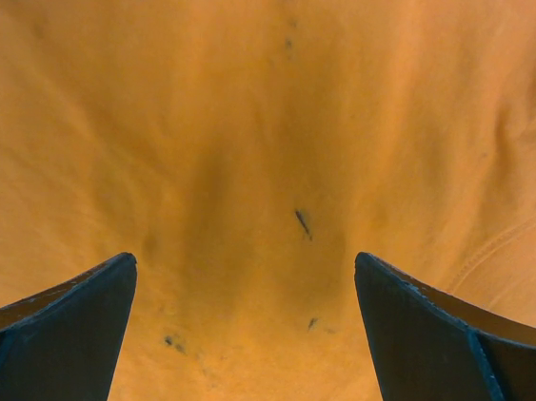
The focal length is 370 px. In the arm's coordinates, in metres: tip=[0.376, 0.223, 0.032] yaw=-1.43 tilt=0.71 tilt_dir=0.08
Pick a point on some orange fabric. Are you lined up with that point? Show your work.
Orange fabric: at (160, 121)
Going straight down, the gripper lands at: (244, 257)
Gap right in the image ≈ -0.034 m
Gap up in the image ≈ 0.054 m
Image right, in the arm's axes = (cos(yaw), sin(yaw)) = (cos(-1.43), sin(-1.43)) = (0.140, -0.990)
Image up, in the arm's axes = (-sin(yaw), cos(yaw)) = (0.990, 0.140)
Move = gap right × image right + gap up × image up = -0.034 × (0.140, -0.990) + 0.054 × (0.990, 0.140) = (0.049, 0.041) m
Target = tip + move = (0.376, 0.223) + (0.049, 0.041) = (0.425, 0.264) m
Length of the move = √(0.049² + 0.041²) = 0.064 m
Lined up (within 0.02 m)? 0.064 ≥ 0.02, so no
